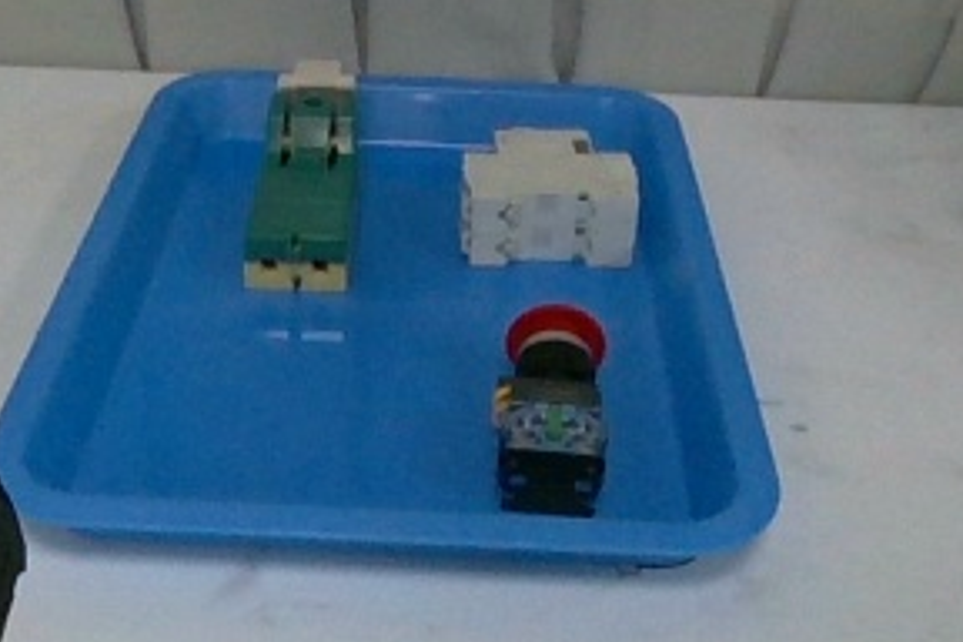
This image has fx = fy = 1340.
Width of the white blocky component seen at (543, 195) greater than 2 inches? yes
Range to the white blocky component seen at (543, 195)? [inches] 23 inches
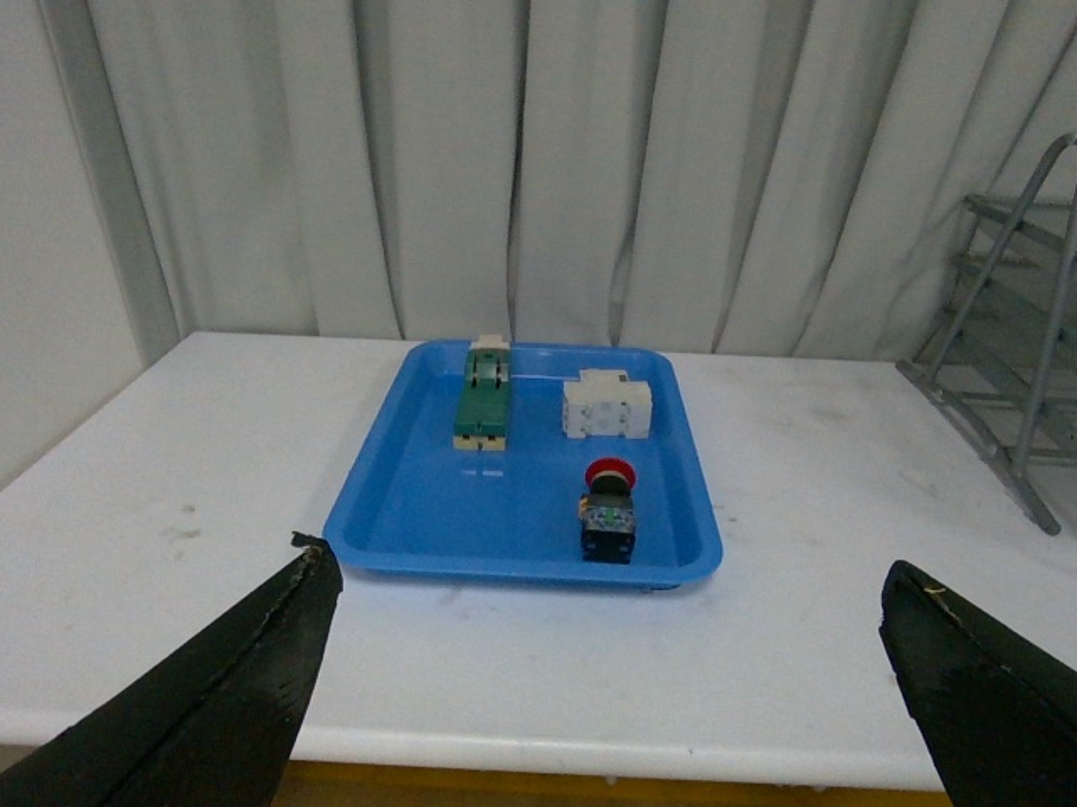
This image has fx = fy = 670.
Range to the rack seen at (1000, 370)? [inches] 23 inches
